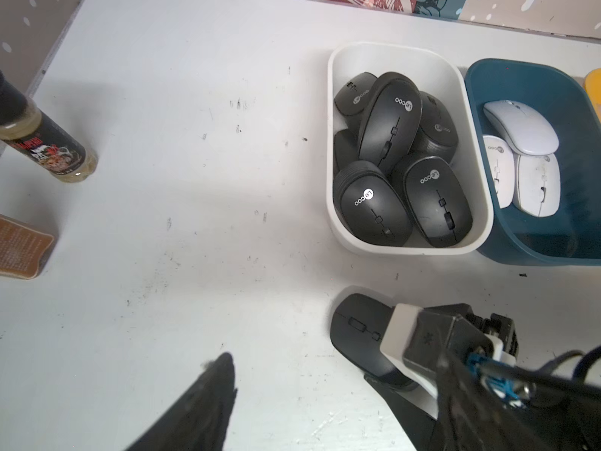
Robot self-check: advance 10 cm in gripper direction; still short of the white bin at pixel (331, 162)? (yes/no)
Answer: yes
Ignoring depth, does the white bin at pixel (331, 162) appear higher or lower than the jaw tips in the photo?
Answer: higher
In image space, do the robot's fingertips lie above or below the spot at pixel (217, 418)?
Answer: above
